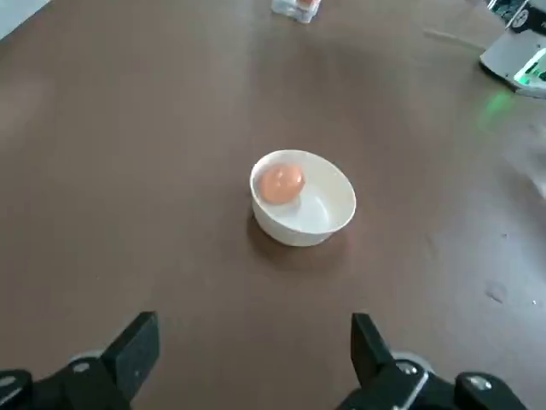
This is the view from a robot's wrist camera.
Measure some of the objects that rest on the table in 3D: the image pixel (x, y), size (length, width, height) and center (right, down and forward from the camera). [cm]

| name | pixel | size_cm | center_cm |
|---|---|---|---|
| white bowl | [327, 202] | [12.0, 10.6, 4.7] | [3.0, -0.5, 38.3] |

